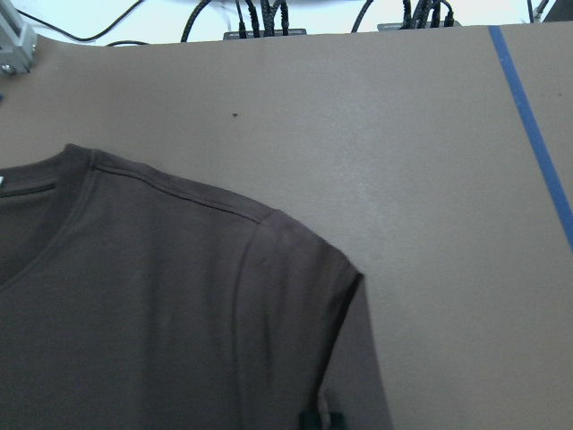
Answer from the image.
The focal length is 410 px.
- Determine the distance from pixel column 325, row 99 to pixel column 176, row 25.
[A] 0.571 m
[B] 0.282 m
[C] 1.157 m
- B
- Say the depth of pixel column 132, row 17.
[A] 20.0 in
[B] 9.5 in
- A
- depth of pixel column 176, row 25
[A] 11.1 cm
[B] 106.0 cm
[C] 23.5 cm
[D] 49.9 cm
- D
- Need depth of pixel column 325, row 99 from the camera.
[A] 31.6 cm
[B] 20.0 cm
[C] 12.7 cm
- A
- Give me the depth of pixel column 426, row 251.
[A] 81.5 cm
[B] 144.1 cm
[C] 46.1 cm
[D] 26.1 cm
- D
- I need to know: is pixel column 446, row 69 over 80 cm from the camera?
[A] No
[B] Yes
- A
